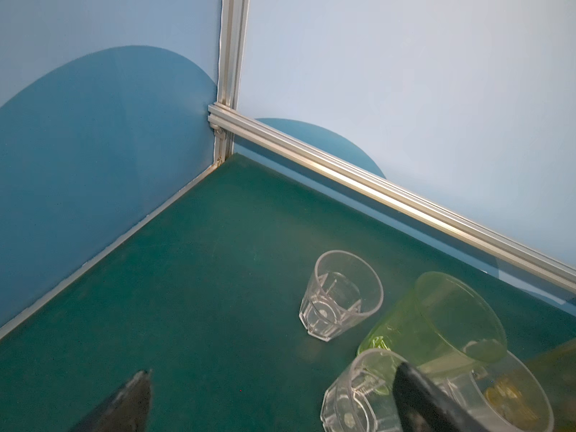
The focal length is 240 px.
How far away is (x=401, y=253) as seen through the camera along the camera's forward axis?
46.9 centimetres

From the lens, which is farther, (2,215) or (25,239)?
(25,239)

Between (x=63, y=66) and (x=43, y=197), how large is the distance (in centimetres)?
12.5

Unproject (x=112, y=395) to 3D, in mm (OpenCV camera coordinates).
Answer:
(-53, 51, 67)

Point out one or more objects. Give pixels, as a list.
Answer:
- tall green glass (431, 317)
- clear faceted glass (360, 392)

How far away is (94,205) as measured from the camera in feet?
0.97

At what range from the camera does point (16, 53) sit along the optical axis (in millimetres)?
193

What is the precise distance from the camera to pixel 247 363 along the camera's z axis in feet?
0.87

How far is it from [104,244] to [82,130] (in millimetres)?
148

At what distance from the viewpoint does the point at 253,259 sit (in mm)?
363

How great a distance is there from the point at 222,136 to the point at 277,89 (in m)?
0.14

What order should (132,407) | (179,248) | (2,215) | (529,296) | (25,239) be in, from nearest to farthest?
(132,407) < (2,215) < (25,239) < (179,248) < (529,296)

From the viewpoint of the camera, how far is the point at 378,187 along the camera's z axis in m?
0.46

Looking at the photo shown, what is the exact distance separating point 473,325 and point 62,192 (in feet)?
1.46

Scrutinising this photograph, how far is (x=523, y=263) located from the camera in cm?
43.8

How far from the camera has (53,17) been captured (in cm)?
20.8

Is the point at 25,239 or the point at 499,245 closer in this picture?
the point at 25,239

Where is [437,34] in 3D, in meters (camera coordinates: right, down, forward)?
(0.206, -0.234, 0.361)
